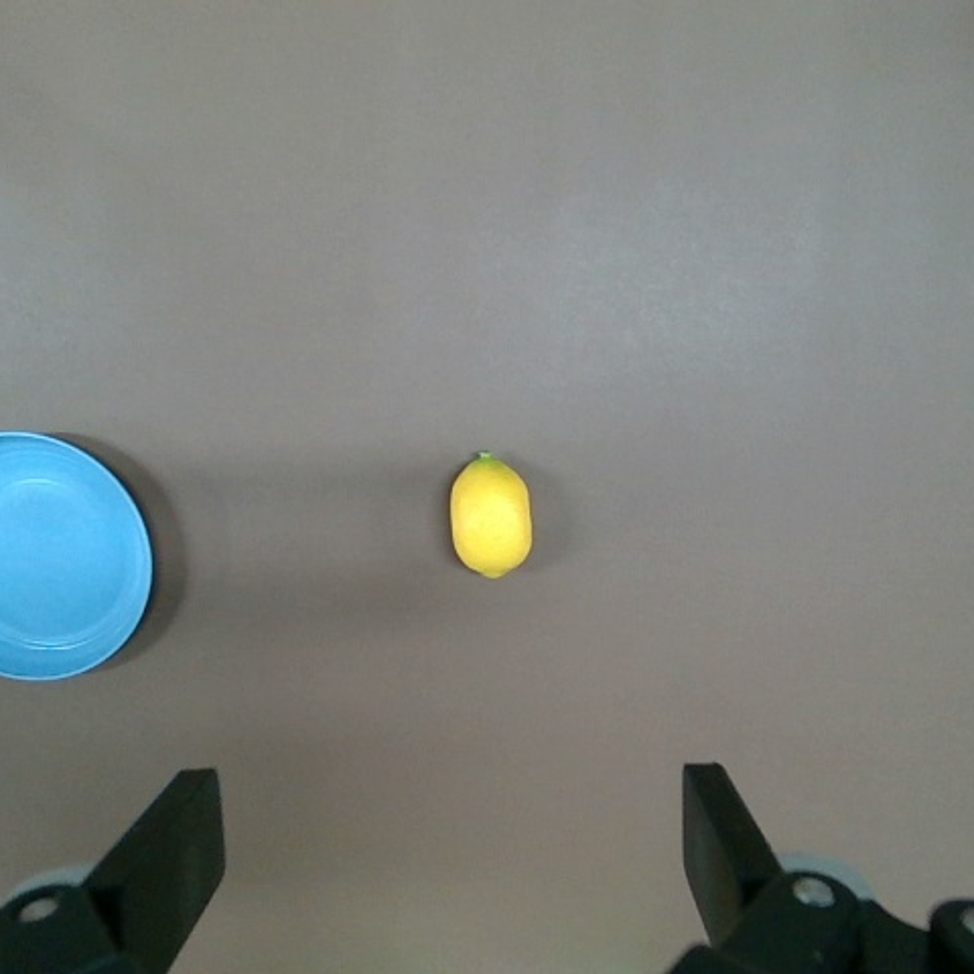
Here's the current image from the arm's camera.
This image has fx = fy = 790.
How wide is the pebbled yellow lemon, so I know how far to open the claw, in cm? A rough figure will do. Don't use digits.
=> Six centimetres.
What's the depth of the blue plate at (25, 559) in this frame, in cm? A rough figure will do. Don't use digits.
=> Sixty-two centimetres.
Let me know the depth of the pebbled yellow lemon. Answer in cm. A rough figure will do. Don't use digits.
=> Fifty-six centimetres.
